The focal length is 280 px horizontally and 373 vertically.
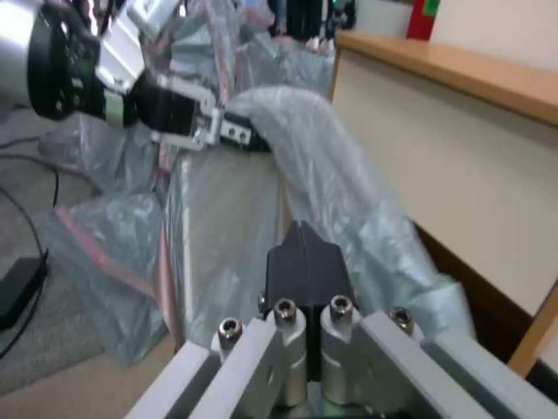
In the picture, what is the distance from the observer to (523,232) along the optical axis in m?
0.317

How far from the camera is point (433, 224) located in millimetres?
404

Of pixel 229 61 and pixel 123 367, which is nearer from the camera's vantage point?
pixel 123 367

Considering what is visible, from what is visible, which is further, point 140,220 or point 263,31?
point 263,31

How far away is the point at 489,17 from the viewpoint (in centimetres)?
58.7

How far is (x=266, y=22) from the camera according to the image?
3.808 ft

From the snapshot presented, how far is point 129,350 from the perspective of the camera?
505 millimetres

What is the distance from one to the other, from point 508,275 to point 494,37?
0.445 metres

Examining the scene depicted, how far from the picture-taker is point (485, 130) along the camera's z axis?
329 millimetres

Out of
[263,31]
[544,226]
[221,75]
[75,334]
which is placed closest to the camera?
[544,226]

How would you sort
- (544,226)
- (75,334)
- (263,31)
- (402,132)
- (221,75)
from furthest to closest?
(263,31), (221,75), (75,334), (402,132), (544,226)

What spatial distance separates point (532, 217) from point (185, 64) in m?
0.825

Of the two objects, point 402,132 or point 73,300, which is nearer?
point 402,132

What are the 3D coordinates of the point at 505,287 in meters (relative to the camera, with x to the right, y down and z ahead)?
(0.275, 0.072, 0.341)

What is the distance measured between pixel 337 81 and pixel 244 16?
0.750 metres

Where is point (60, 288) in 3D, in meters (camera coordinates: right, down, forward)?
(-0.478, 0.131, 0.614)

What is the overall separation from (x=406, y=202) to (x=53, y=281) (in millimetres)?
737

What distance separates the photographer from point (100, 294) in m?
0.549

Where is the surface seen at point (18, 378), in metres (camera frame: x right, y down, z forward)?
(-0.446, 0.218, 0.482)

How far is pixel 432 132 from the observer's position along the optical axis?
384 mm

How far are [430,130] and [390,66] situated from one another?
0.305 feet

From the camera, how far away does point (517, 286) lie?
0.331m

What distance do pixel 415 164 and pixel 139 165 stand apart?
65.2 cm
